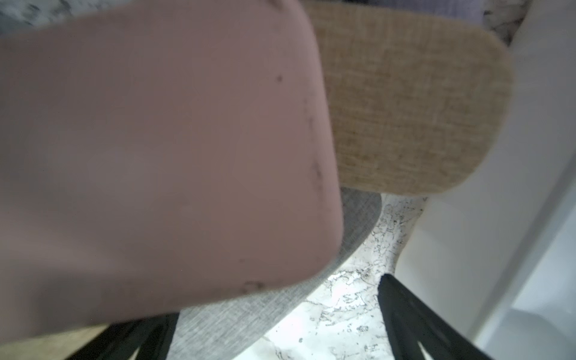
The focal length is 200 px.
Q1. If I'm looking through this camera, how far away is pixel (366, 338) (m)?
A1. Looks like 0.180 metres.

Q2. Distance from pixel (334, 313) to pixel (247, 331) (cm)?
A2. Around 8.9 centimetres.

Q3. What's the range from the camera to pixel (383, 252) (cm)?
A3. Roughly 16.5 centimetres from the viewpoint.

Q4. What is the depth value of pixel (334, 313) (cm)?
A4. It's 16.9 centimetres away.

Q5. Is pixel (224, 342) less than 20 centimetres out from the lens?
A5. yep

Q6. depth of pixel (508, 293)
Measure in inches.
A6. Looks like 3.4 inches.

